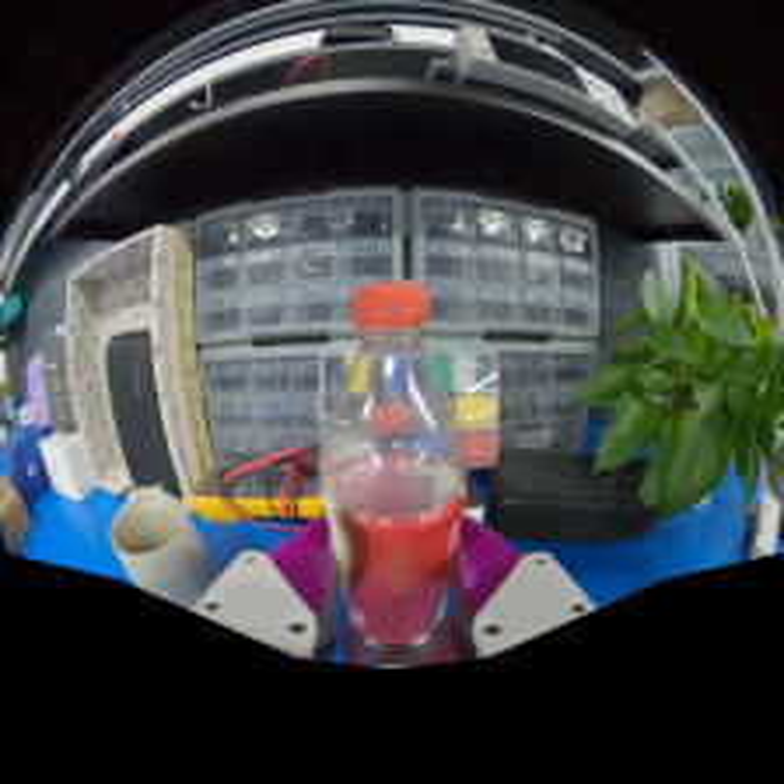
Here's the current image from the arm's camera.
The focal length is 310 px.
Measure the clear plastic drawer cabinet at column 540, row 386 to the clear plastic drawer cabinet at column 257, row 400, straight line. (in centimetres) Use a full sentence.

The real-world distance between the clear plastic drawer cabinet at column 540, row 386 and the clear plastic drawer cabinet at column 257, row 400 is approximately 37 centimeters.

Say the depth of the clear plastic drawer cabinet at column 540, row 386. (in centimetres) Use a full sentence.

The clear plastic drawer cabinet at column 540, row 386 sits 38 centimeters from the camera.

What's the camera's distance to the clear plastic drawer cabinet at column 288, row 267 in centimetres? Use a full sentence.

In camera coordinates, the clear plastic drawer cabinet at column 288, row 267 has a depth of 33 centimeters.

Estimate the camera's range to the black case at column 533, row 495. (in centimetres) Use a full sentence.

The distance between the lens and the black case at column 533, row 495 is 25 centimeters.

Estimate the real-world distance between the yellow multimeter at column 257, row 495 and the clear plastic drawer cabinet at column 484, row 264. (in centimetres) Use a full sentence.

The straight-line distance between the yellow multimeter at column 257, row 495 and the clear plastic drawer cabinet at column 484, row 264 is 38 centimeters.

